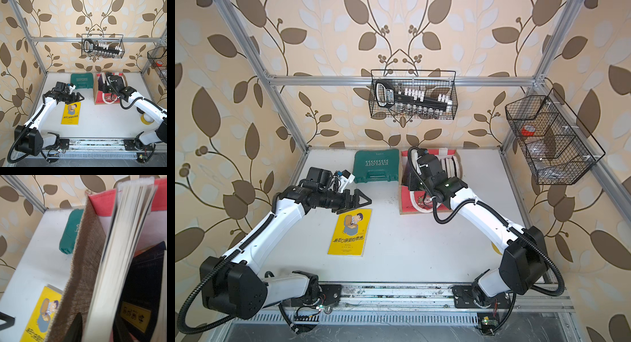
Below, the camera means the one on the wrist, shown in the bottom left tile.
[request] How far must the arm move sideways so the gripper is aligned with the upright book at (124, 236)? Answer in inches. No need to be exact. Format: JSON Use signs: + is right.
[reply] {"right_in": 1}
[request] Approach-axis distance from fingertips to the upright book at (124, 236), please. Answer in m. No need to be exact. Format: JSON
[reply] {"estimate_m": 0.02}
